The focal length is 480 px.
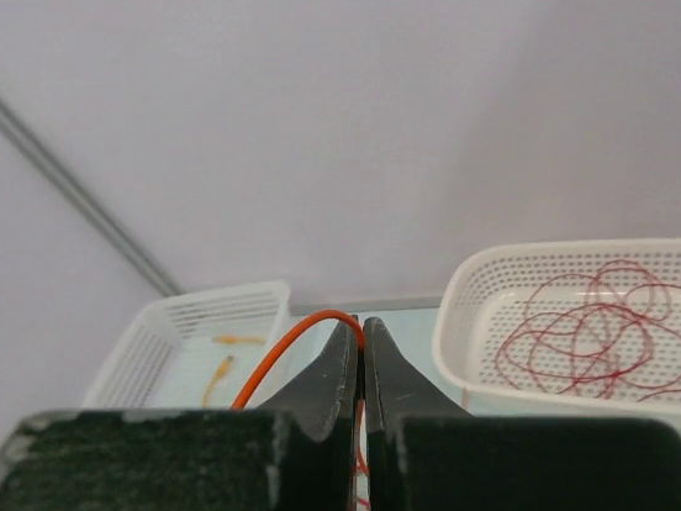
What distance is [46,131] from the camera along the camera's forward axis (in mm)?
787

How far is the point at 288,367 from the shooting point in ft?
2.658

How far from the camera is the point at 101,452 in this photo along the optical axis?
0.033 meters

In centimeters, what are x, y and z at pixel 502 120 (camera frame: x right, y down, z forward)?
(18.8, -15.7, 55.4)

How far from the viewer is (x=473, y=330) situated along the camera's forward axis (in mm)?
691

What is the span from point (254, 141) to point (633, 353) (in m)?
0.570

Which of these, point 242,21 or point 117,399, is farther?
point 117,399

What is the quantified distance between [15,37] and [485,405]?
0.789 metres

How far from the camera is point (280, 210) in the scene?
0.765 meters

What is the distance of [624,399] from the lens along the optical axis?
1.778 feet

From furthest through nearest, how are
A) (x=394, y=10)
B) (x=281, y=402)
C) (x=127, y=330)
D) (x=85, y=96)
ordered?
(x=127, y=330) > (x=85, y=96) > (x=394, y=10) > (x=281, y=402)

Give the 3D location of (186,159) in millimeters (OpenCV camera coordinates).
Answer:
(-231, -144, 743)

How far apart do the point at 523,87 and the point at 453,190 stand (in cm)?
16.4

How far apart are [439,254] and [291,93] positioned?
0.319m

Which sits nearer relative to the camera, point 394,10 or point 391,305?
point 394,10

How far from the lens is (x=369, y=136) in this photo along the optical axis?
623 mm

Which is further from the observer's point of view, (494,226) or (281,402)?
(494,226)

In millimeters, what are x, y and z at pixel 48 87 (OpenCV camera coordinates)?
(-419, -242, 719)

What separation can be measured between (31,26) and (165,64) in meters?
0.187

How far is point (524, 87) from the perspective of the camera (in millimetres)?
521

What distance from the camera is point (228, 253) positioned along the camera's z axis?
34.78 inches

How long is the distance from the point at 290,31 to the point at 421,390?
0.548m

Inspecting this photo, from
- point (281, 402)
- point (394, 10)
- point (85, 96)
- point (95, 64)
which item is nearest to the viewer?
point (281, 402)
